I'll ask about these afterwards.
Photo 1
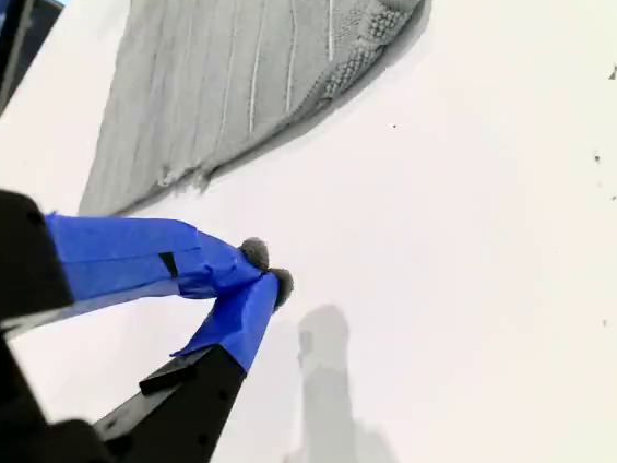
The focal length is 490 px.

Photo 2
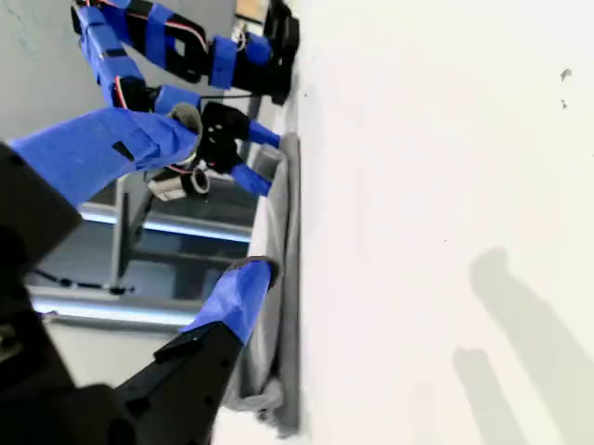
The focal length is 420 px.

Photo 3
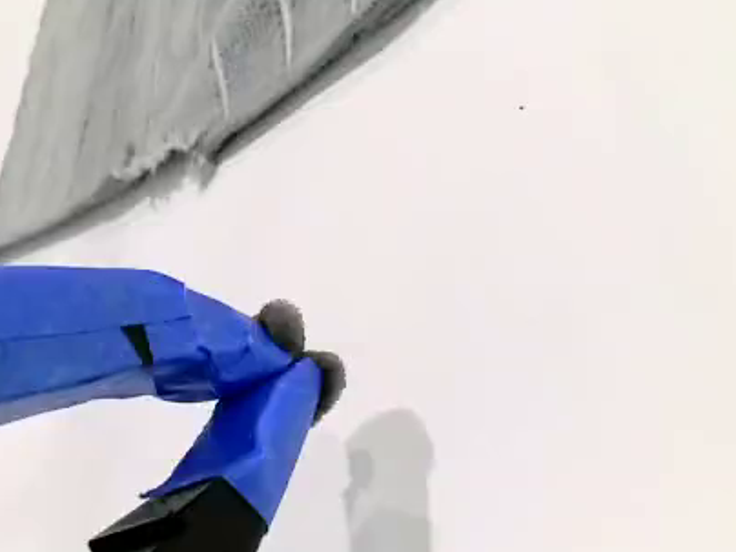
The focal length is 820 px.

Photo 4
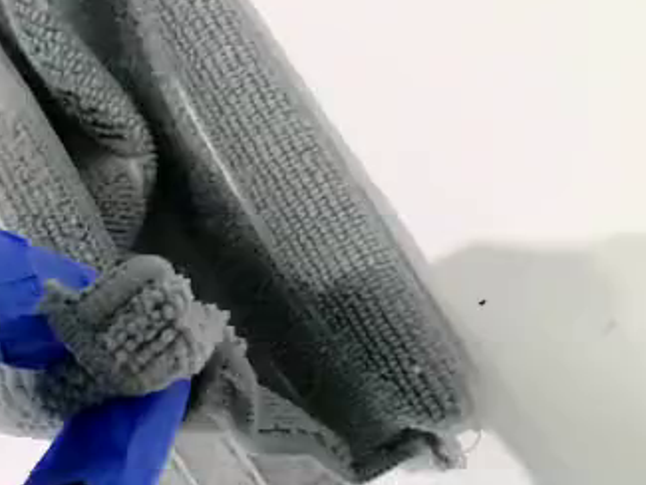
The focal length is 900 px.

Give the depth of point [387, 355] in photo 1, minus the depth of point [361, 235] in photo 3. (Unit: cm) -4.5 cm
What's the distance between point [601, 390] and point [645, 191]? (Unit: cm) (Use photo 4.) 3.9 cm
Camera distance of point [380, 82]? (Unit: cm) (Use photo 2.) 27.5 cm
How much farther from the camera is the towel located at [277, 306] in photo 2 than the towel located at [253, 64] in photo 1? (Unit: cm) 14.5 cm
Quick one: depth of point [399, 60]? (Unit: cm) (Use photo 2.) 25.3 cm
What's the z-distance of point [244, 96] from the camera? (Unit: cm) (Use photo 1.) 23.6 cm
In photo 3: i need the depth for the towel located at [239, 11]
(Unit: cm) 25.4 cm
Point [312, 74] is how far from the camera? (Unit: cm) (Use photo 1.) 19.5 cm
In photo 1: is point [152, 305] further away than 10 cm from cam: yep
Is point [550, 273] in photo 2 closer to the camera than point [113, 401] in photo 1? yep
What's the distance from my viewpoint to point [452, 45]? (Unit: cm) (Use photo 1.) 16.0 cm
